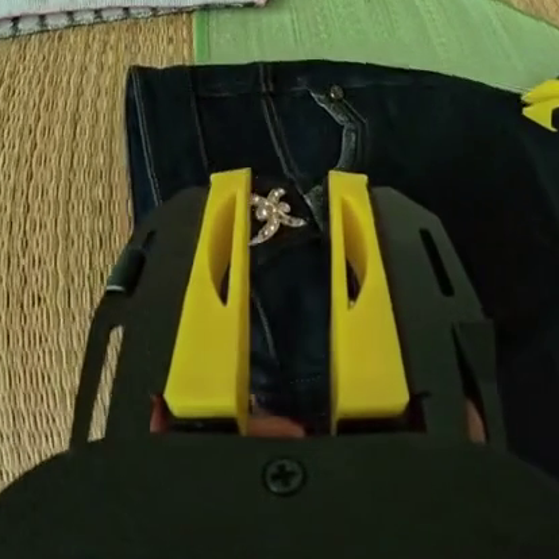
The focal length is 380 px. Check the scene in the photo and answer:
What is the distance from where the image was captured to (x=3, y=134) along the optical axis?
327mm

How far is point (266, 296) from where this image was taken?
1.142 feet

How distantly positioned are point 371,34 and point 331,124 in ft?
0.83

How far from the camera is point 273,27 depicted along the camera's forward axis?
0.46m

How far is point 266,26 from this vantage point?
459mm

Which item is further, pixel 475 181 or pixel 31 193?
pixel 475 181

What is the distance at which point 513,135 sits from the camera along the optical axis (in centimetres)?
55.3

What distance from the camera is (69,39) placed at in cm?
36.4

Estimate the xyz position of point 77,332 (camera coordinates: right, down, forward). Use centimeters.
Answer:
(-18.2, 5.5, 32.3)

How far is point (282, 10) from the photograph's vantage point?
47.5 centimetres

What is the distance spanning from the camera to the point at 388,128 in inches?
17.88

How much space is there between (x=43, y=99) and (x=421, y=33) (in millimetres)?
637

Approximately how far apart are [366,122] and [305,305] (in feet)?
0.83

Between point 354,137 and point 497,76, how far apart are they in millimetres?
471

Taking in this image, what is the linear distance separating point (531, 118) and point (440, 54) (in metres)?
0.22

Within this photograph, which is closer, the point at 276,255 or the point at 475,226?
the point at 276,255

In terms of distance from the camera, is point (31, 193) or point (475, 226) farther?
point (475, 226)

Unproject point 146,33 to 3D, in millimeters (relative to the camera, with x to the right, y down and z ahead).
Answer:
(-176, -306, 400)

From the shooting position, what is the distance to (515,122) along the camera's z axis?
1.854 feet

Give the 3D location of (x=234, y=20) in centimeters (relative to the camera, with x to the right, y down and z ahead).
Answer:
(-6.6, -35.3, 44.3)

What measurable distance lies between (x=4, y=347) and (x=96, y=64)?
0.33 m
